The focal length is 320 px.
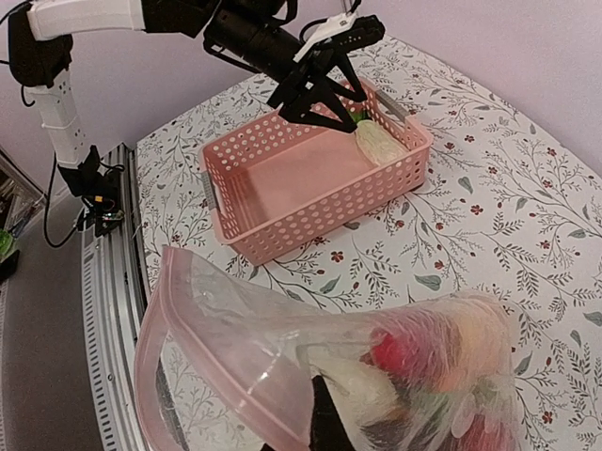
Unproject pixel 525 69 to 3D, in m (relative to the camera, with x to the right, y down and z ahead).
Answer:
(0.381, -0.263, 0.413)

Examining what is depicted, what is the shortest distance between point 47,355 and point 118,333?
20.5 cm

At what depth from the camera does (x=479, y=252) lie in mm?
357

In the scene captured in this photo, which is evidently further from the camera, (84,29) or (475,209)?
(475,209)

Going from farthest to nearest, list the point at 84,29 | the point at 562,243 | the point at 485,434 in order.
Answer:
the point at 562,243 → the point at 84,29 → the point at 485,434

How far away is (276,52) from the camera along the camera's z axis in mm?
311

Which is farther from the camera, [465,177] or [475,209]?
[465,177]

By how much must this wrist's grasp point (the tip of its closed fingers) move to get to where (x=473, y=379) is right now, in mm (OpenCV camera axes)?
(162, 96, 158)

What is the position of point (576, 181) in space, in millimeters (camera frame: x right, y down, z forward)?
(416, -64, 361)

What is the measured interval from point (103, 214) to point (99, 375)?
0.33m

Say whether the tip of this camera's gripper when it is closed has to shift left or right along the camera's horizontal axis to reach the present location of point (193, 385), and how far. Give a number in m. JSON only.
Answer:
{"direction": "left", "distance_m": 0.139}

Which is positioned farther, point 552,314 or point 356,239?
point 356,239

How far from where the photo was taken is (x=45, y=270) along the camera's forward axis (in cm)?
56.6

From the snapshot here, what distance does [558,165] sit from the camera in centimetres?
38.4

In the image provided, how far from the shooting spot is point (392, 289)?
36.4cm

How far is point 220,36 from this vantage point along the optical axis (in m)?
0.30

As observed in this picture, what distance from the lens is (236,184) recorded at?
1.710 feet

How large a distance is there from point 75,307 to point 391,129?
2.063 ft

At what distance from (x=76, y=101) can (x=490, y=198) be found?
2.938 ft

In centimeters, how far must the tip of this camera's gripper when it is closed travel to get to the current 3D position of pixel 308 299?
29.5

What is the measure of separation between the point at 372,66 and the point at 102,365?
0.78 meters

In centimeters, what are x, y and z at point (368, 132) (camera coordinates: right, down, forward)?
(9.6, -13.4, 44.9)

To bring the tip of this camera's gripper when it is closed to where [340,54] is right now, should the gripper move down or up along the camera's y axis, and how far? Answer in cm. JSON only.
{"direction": "up", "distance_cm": 22.9}

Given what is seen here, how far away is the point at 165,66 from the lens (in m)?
0.68

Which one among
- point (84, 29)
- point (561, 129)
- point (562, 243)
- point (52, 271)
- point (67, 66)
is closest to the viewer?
point (84, 29)

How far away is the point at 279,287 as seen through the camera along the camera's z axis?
0.41 meters

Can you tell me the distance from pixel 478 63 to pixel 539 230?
36.3cm
